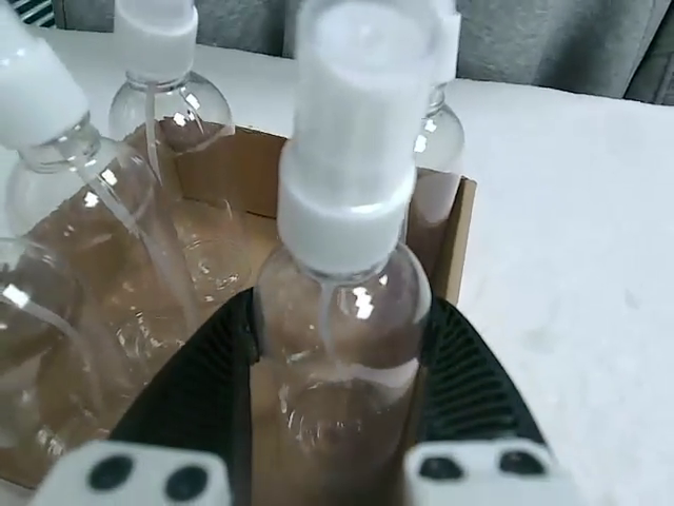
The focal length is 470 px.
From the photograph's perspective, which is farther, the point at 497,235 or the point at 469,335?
the point at 497,235

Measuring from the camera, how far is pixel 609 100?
34.5cm

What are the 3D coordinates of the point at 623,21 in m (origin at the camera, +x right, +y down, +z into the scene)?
(0.180, -0.151, 0.310)

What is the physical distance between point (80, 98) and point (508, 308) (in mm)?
187

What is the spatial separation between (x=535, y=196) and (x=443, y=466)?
0.746 feet

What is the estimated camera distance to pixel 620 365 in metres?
0.204

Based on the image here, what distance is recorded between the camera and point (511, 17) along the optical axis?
31.3 centimetres

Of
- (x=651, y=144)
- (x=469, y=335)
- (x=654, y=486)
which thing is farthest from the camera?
(x=651, y=144)

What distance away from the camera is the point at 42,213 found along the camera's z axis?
0.127 meters

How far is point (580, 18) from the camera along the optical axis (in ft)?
1.034

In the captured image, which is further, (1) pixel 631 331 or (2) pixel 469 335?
(1) pixel 631 331

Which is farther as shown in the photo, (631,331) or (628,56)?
(628,56)

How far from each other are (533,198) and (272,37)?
22.6 cm

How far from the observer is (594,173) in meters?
0.291

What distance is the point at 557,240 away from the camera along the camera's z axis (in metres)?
0.252

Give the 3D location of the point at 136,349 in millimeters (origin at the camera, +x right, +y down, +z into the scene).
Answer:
(-88, 40, 198)

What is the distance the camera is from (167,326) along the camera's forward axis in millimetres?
205

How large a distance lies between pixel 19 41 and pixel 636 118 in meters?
0.359

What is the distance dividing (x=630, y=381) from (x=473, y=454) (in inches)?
6.07

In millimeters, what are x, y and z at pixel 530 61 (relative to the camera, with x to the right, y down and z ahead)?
(128, -135, 336)

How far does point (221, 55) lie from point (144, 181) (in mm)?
265

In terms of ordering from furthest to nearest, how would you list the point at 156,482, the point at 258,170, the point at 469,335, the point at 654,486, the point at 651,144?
the point at 651,144
the point at 258,170
the point at 654,486
the point at 469,335
the point at 156,482

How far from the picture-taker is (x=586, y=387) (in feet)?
0.646
